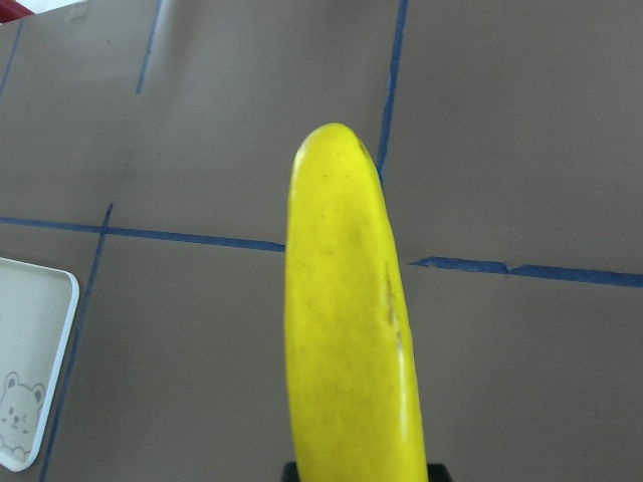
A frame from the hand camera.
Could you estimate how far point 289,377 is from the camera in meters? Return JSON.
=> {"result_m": 0.128}
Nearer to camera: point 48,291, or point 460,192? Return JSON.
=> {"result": "point 460,192"}
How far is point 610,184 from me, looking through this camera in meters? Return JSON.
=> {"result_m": 0.367}
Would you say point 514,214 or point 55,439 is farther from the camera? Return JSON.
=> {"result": "point 55,439"}
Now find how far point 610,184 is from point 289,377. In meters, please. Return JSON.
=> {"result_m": 0.346}
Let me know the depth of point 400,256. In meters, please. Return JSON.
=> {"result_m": 0.434}
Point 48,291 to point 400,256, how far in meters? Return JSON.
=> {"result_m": 0.524}
